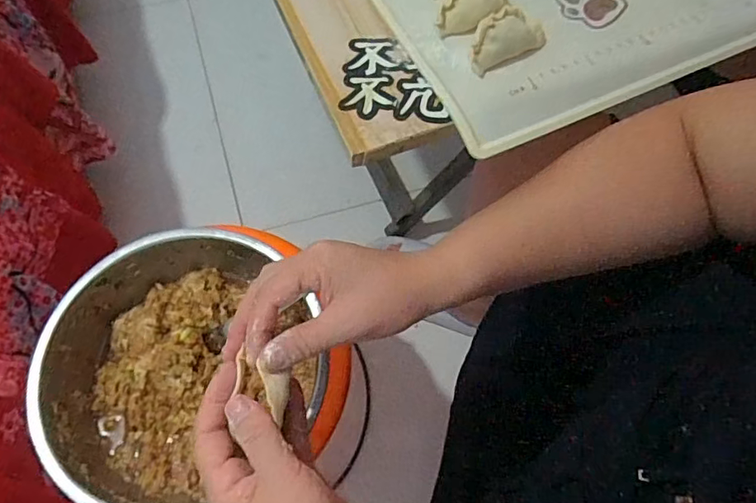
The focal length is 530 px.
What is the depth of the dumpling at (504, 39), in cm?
36.3
